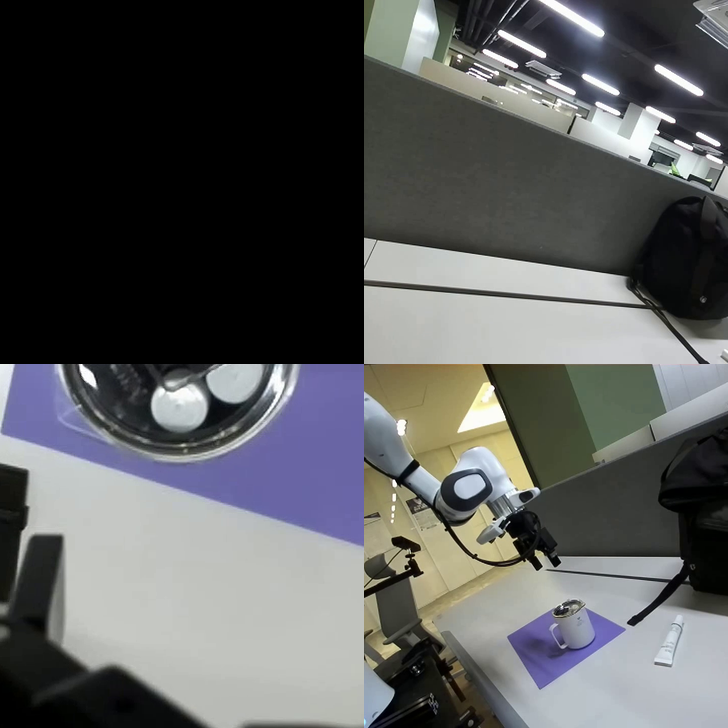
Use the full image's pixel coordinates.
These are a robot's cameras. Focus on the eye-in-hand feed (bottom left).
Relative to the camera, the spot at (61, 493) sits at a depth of 400 millimeters.
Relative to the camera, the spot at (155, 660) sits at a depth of 458 millimeters.
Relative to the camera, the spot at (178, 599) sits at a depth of 433 millimeters.
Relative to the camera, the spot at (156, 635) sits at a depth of 449 millimeters.
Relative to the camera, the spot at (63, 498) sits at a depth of 402 millimeters.
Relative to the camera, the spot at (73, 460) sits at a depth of 389 millimeters.
